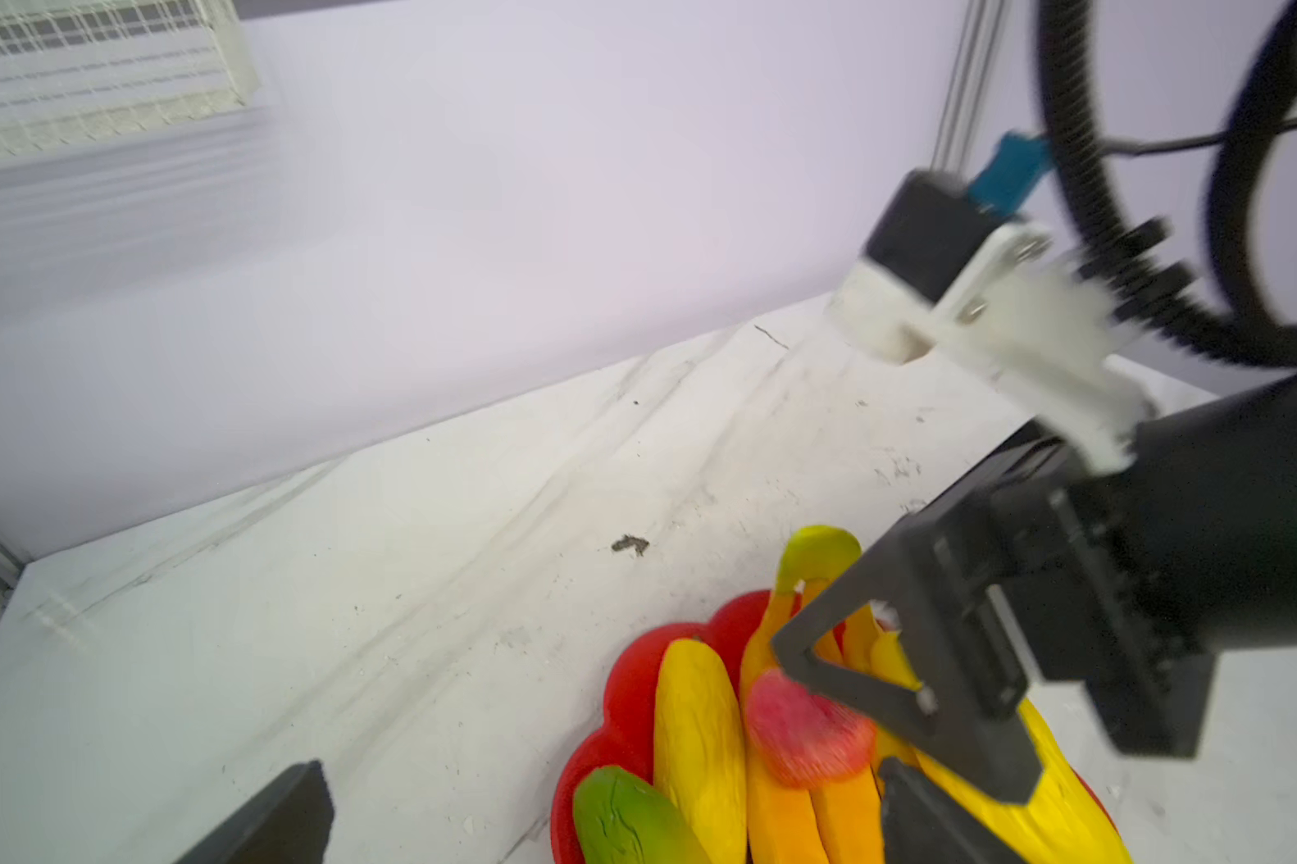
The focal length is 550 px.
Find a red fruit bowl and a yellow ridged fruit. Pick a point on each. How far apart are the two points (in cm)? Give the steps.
Red fruit bowl: at (623, 739), depth ≈ 31.2 cm
Yellow ridged fruit: at (699, 743), depth ≈ 28.9 cm
Difference across the image ≈ 4.0 cm
Depth difference = 31.2 − 28.9 = 2.3 cm
Distance = √(difference across the image² + depth difference²) = √(4.0² + 2.3²) = 4.6 cm
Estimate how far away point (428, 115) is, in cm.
50.7
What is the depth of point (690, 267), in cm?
69.6
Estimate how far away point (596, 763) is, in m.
0.297
